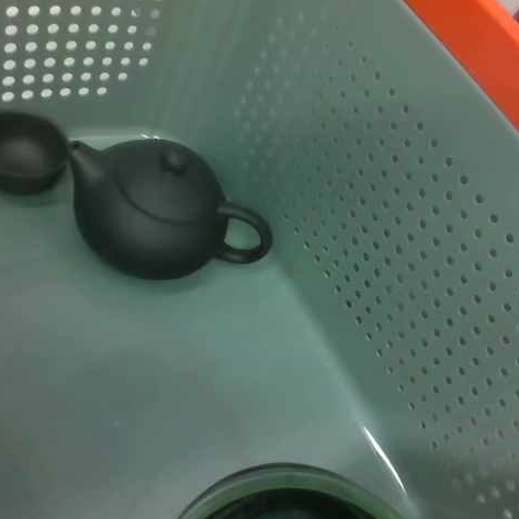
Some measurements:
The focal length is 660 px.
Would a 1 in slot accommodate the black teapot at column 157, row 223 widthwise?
no
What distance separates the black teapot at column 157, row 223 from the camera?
337 mm
